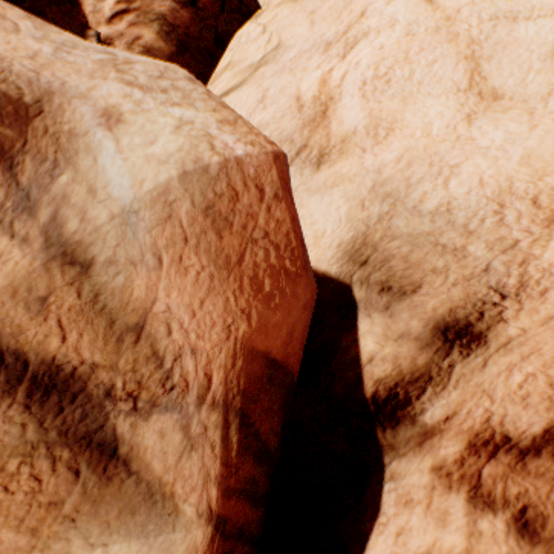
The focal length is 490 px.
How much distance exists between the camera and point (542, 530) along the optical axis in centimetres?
360

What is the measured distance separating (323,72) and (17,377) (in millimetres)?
4599

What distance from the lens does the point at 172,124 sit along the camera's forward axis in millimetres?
3621

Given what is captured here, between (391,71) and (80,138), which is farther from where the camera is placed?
(391,71)

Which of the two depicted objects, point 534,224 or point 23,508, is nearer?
point 23,508

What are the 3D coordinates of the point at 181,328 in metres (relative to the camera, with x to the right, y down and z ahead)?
(-0.67, 0.36, 3.39)

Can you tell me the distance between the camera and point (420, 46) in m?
5.84

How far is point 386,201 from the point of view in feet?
16.0

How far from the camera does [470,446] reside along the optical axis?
3.80 meters

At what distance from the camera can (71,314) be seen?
347 cm

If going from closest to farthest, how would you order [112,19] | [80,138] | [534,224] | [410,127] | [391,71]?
[80,138] < [534,224] < [410,127] < [391,71] < [112,19]

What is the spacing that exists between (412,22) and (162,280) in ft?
15.6

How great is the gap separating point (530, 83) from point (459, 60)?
0.84m

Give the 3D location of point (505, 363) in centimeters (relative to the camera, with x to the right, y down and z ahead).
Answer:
(184, 71, 399)

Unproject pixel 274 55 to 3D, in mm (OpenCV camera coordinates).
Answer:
(-41, -2845, 6465)

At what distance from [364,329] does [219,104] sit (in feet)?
7.26

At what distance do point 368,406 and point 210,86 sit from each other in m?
5.44

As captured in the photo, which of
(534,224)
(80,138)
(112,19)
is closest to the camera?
(80,138)

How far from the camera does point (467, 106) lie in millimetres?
5576

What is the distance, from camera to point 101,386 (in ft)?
11.2

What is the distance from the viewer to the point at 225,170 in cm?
351

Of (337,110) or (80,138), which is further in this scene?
(337,110)

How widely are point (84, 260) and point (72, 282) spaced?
7.0 inches
